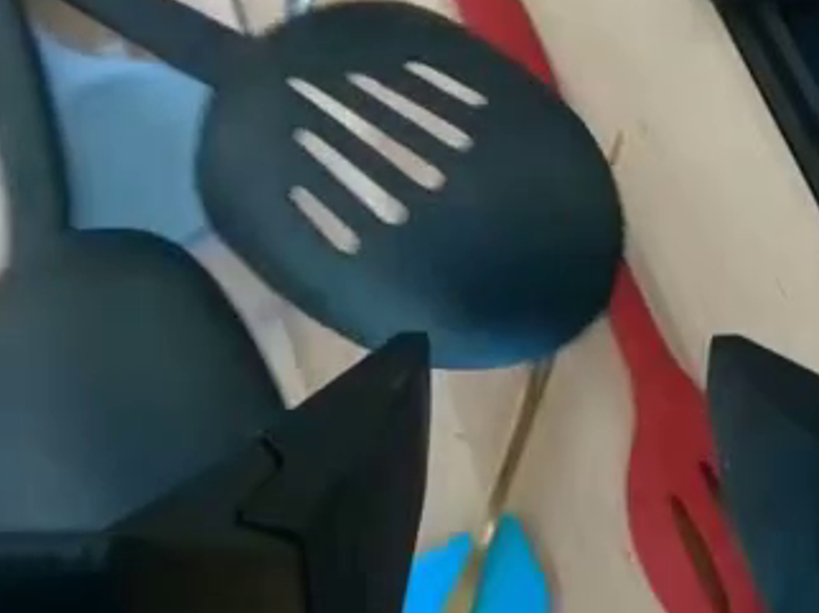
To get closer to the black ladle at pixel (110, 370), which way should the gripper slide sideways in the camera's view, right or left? left
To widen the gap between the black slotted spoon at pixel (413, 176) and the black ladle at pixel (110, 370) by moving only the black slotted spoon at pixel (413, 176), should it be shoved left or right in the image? right
